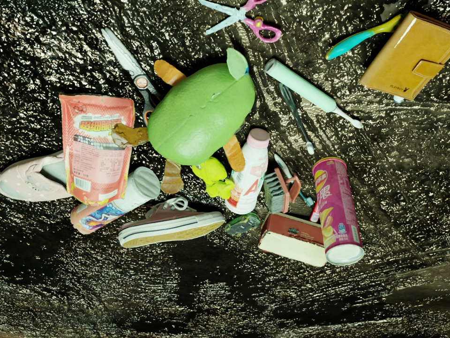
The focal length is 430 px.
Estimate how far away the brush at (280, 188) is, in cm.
89.5
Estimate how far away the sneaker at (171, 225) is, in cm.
95.5
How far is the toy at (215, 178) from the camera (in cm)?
86.0
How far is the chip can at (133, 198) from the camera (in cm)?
91.6
